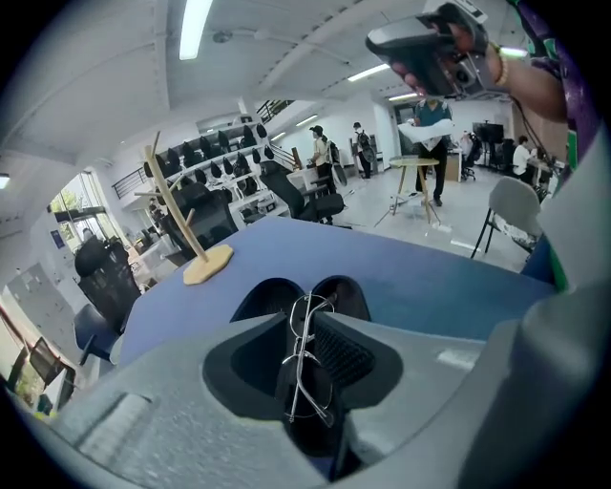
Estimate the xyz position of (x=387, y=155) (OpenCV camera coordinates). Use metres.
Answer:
(3.120, -3.215, 4.420)

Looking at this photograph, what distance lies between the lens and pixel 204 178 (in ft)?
5.805

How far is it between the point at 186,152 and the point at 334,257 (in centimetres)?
248.9

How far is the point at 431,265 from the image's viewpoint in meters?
0.173

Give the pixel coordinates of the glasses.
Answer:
[307,362]

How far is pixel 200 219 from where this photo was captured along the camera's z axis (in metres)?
0.944

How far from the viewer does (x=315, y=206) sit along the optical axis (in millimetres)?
1353

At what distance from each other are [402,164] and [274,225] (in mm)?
1650

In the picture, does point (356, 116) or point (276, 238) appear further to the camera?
point (356, 116)

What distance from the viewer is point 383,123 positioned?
3.914m

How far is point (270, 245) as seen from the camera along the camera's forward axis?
1.193 feet

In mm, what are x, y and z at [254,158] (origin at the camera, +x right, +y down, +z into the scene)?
(-822, -1432, 2190)

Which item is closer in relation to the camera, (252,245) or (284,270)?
(284,270)

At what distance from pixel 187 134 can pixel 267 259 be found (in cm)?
886.0

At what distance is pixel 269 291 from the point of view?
0.200 metres

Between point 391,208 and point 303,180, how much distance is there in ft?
6.035

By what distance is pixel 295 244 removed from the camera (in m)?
0.334

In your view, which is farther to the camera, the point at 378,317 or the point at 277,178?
the point at 277,178
